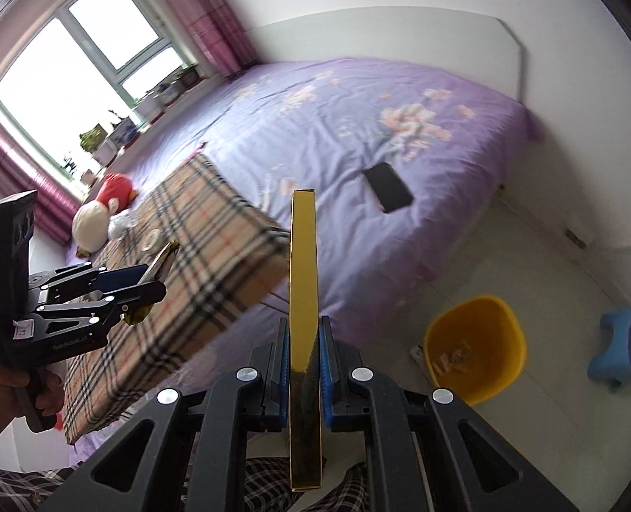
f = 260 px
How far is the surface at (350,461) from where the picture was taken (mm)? 666 millimetres
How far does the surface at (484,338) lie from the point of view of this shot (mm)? 563 millimetres
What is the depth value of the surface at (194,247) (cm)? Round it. 29 centimetres
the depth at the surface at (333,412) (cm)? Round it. 7 centimetres
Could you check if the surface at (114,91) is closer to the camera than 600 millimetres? No
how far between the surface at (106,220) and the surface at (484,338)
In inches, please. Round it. 67 inches
